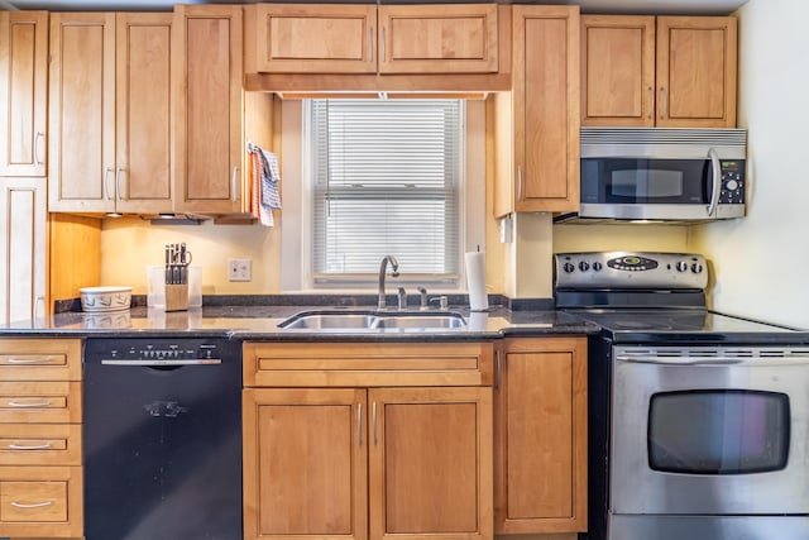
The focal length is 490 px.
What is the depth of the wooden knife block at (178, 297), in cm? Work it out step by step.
Opposite edges: (176, 284), (176, 311)
Real span ≈ 12.6 cm
Span in pixels = 311 - 284 = 27 px
Distance = focal length × real span / span in pixels = 490 × 12.6 / 27 = 228.7 cm
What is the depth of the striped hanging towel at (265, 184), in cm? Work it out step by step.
Opposite edges: (262, 147), (266, 226)
Real span ≈ 37.1 cm
Span in pixels = √((266 - 262)² + (226 - 147)²) = 79 px
Distance = focal length × real span / span in pixels = 490 × 37.1 / 79 = 230.1 cm
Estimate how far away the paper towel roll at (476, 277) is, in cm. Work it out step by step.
Opposite edges: (474, 251), (479, 311)
Real span ≈ 28.1 cm
Span in pixels = √((479 - 474)² + (311 - 251)²) = 60 px
Distance = focal length × real span / span in pixels = 490 × 28.1 / 60 = 229.5 cm
